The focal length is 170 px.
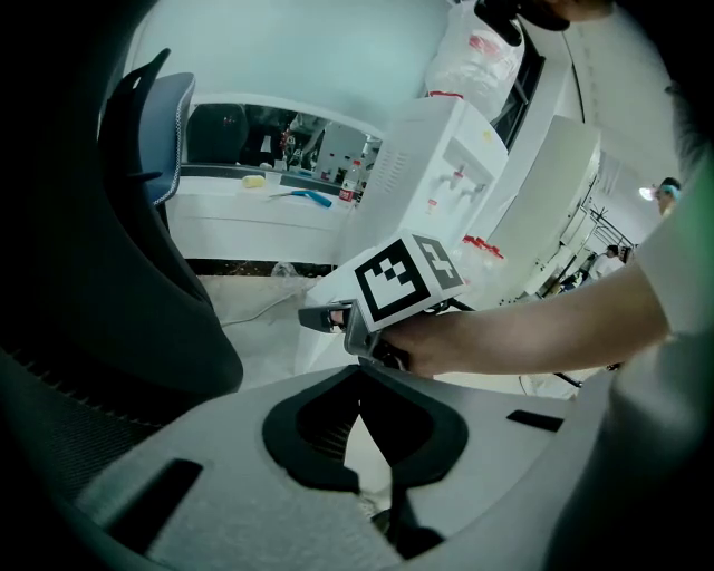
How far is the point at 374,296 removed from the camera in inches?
5.35

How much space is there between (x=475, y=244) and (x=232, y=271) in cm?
138.8

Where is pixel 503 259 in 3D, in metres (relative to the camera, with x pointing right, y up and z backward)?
(1.142, 0.172, -1.053)

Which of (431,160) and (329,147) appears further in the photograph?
(329,147)

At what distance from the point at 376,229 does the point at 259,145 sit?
5.115ft

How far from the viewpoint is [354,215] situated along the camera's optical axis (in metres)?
0.668

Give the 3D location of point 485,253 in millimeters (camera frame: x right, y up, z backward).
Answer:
(911, 196, -1005)

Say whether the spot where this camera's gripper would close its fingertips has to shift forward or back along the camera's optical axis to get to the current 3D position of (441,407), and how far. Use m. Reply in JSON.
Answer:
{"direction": "back", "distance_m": 0.056}

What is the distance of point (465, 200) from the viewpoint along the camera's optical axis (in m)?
0.454

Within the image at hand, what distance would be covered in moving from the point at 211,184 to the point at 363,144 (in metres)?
1.000

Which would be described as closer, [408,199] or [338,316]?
[338,316]

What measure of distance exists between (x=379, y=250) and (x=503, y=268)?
60.25 inches

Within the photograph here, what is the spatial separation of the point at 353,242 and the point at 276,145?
1.478 meters

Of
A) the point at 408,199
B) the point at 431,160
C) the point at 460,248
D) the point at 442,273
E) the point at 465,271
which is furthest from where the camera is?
the point at 465,271

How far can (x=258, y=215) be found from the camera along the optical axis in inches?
23.11

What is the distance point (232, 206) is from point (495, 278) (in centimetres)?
177.0

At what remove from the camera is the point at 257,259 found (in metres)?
0.704

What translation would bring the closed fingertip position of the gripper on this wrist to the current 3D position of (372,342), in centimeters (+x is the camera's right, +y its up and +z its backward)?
(0.6, 0.1, -2.8)

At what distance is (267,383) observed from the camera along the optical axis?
0.451 metres

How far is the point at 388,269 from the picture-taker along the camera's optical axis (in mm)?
131

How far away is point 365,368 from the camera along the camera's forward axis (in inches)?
3.85

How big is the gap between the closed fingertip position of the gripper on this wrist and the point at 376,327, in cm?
2.8

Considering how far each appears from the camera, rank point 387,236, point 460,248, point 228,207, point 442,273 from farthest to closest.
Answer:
point 460,248
point 228,207
point 387,236
point 442,273

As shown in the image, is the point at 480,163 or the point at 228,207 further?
the point at 228,207

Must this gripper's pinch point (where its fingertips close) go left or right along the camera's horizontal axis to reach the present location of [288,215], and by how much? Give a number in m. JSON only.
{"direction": "left", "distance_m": 0.284}

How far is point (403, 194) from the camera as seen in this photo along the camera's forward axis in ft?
1.331

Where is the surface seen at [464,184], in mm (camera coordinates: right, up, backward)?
(328, 294, -416)
